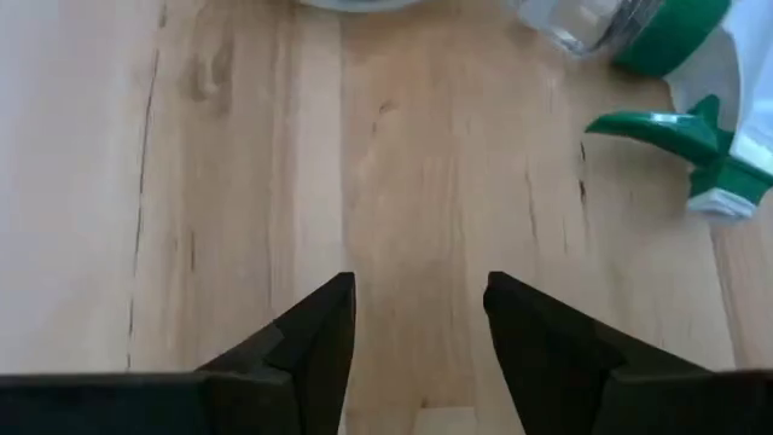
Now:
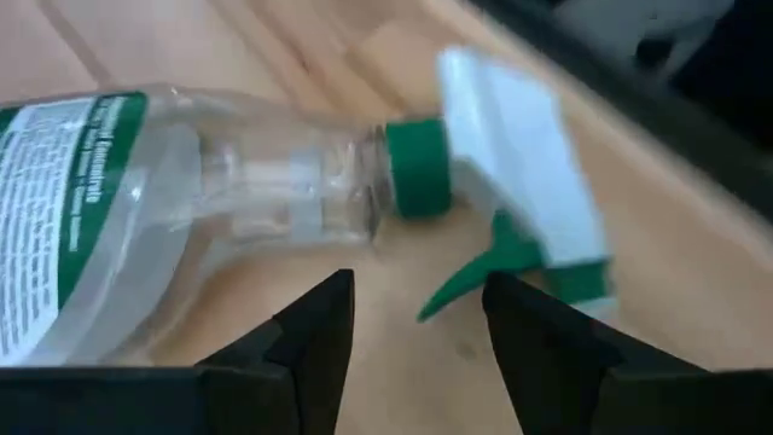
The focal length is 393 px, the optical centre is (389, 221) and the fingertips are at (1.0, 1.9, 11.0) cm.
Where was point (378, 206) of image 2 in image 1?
[613, 35]
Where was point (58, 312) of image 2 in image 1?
out of view
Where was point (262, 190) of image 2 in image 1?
out of view
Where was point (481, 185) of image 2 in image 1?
[726, 67]
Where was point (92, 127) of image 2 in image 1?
out of view
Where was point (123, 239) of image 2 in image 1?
out of view
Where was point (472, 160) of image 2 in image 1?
[732, 41]
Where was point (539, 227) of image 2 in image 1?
[740, 128]
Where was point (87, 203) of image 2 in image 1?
out of view
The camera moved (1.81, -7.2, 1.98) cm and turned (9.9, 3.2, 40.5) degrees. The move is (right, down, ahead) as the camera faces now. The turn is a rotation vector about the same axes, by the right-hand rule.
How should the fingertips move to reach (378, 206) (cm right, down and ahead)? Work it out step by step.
Same point in image 1: (613, 35)
Lens distortion: small
With the camera's turn undone = (613, 35) rotated by (-9.9, -3.2, -40.5) degrees = (436, 29)
Parallax in y = 29 − 206 = -177 px
Pixels from centre = 29 − 221 = -192 px
Depth = (focal length × move down − pixels from centre × move ahead) / parallax = (393 × (-7.2) − (-192) × 1.98) / (-177) = (-2829.6 − (-380.16)) / (-177) = -2449.44 / (-177) = 13.8 cm
Right of the camera = (x − centre x) × depth / focal length = (378 − 389) × 13.8 / 393 = -0.4 cm
Down from the camera = (y − centre y) × depth / focal length = (206 − 221) × 13.8 / 393 = -0.5 cm
Offset = (right, down, depth) − fingertips = (-0.4, -0.5, 13.8) − (1.0, 1.9, 11.0) = (-1.4, -2.4, 2.8) cm
Between the fingers? no
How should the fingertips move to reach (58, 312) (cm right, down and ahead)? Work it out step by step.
Same point in image 1: out of view, so can't triangulate
Depth by eye ≈ 11.7 cm
Right of the camera = (x − centre x) × depth / focal length = (58 − 389) × 11.7 / 393 = -9.9 cm
Down from the camera = (y − centre y) × depth / focal length = (312 − 221) × 11.7 / 393 = 2.7 cm
Offset = (right, down, depth) − fingertips = (-9.9, 2.7, 11.7) − (1.0, 1.9, 11.0) = (-10.9, 0.8, 0.7) cm
Between the fingers? no
